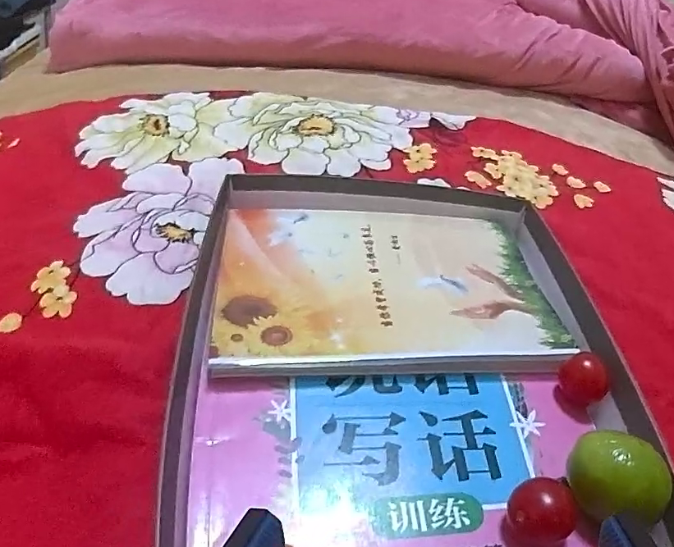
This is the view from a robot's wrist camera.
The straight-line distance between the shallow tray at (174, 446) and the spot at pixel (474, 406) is 15 centimetres.
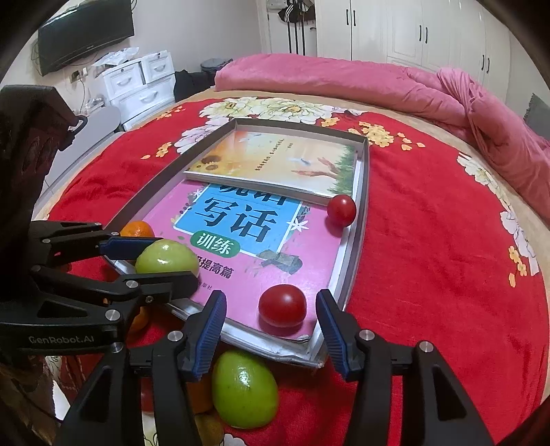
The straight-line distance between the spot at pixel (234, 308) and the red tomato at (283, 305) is 4 centimetres.
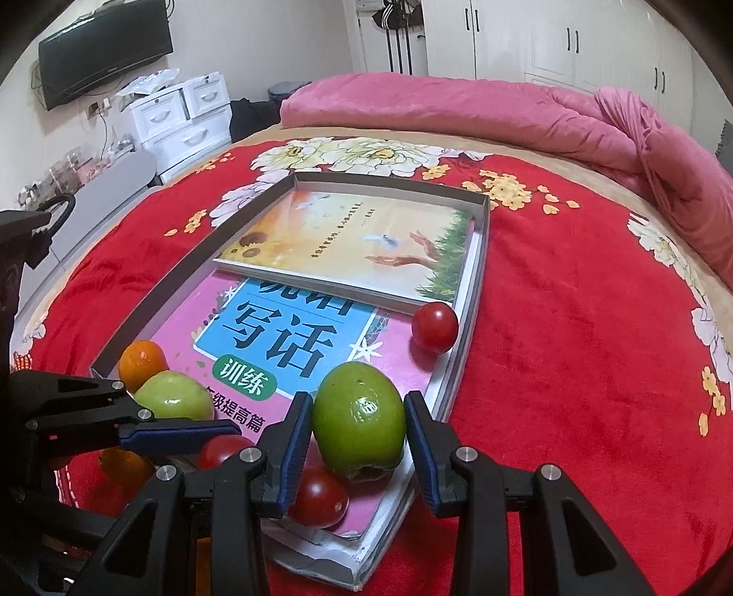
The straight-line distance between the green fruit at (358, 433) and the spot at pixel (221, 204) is 34 centimetres.
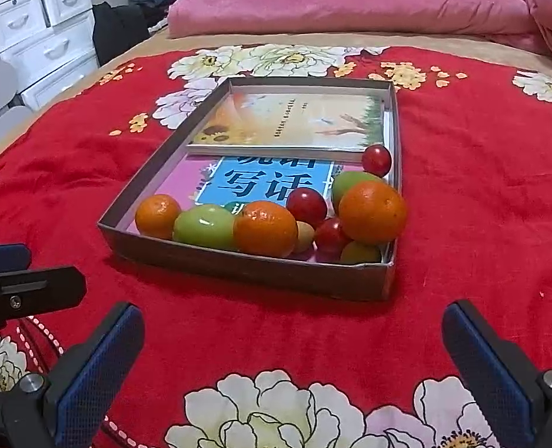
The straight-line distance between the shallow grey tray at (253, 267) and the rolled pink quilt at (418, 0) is 72 centimetres.
